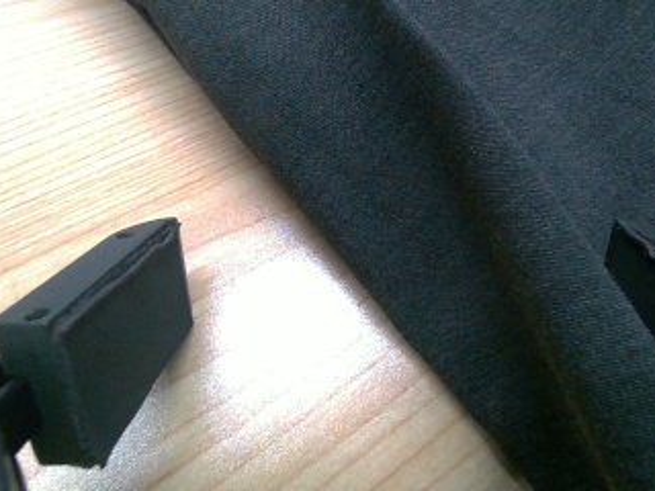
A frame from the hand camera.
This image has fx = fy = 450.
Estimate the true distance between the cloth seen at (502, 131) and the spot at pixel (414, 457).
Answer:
Just about 7.0 centimeters.
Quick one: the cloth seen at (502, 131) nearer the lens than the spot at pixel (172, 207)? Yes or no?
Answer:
Yes
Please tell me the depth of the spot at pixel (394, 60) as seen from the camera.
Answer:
I'd estimate 10.4 centimeters.
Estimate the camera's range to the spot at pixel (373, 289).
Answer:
Depth: 9.4 centimeters.
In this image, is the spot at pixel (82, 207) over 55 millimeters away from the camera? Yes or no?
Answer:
Yes
